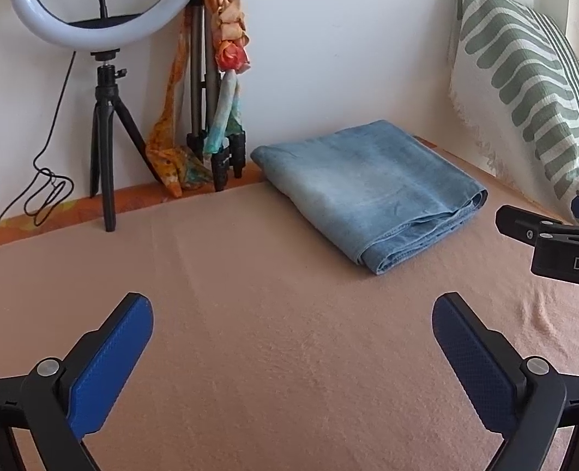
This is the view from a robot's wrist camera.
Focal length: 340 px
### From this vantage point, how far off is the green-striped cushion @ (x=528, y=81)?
46.8 cm

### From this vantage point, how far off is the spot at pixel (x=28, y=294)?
27.1 cm

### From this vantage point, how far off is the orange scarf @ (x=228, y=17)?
29.2 cm

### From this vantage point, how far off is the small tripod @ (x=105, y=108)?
32.0 cm

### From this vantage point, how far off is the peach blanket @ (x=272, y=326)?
28.0 cm

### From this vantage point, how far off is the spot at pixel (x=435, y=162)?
43.6 cm

